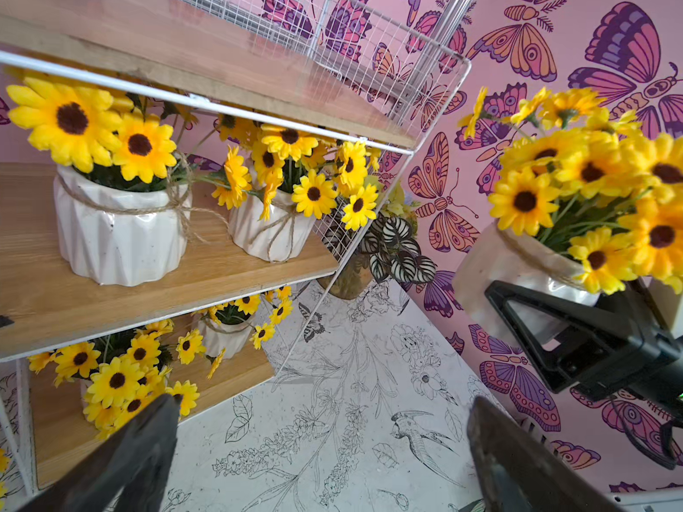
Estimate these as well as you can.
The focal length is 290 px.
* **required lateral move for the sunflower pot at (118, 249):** left
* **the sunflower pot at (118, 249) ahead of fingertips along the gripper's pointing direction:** 11.5 centimeters
